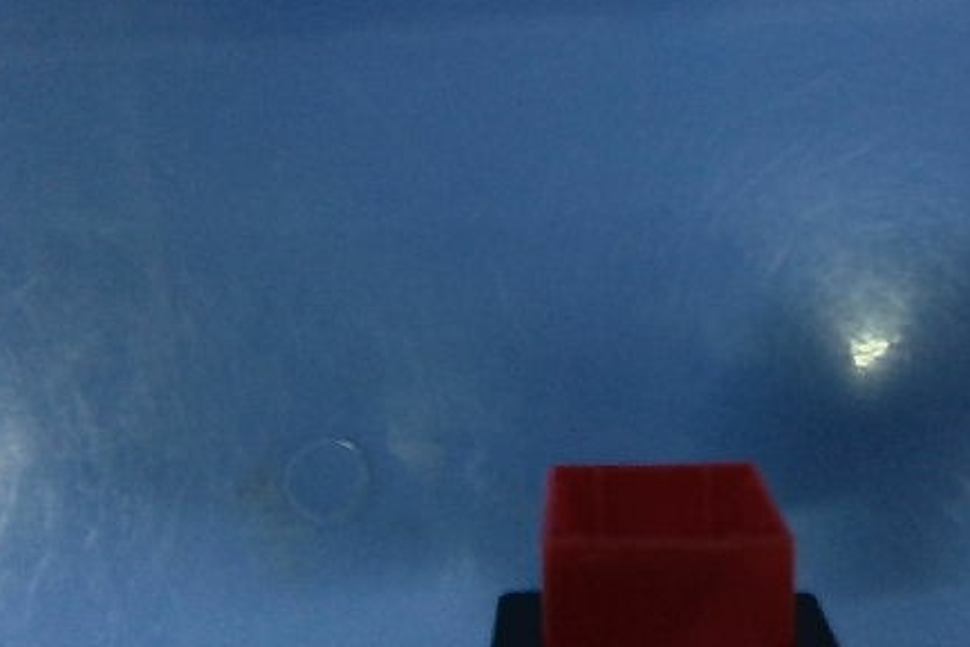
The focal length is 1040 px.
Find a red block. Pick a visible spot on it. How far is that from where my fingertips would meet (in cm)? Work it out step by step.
Where the fingertips would meet: pixel (668, 646), depth ~ 16.0 cm
Red block: pixel (668, 607), depth ~ 13.1 cm
Forward = object depth - fingertip depth = 13.1 - 16.0 = -2.9 cm
Right of the fingertips ~ -0.2 cm
Down from the fingertips ~ -1.6 cm
Total distance = sqrt(forward**2 + right**2 + down**2) = sqrt((-2.9)**2 + (-0.2)**2 + (-1.6)**2) = 3.3 cm
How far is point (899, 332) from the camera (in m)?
0.190
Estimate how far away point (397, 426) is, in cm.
18.8
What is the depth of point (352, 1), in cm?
18.2
